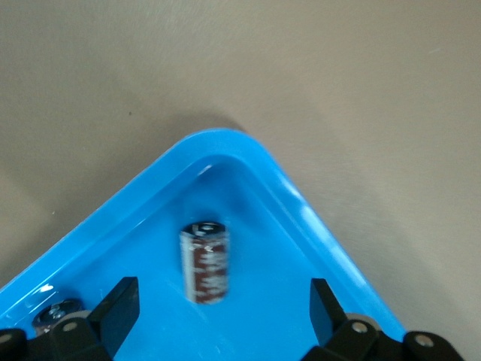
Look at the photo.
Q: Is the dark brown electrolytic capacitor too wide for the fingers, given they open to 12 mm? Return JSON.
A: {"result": true}
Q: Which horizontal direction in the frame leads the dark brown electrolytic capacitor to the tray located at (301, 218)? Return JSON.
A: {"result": "right"}
